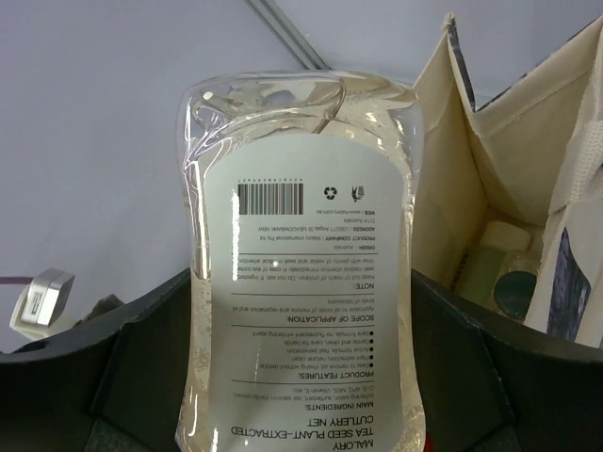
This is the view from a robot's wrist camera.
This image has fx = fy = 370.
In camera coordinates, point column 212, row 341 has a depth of 11 centimeters.
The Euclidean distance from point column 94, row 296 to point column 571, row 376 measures 77 centimeters.
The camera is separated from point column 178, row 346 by 12 centimeters.
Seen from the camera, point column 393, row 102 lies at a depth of 11 centimeters.
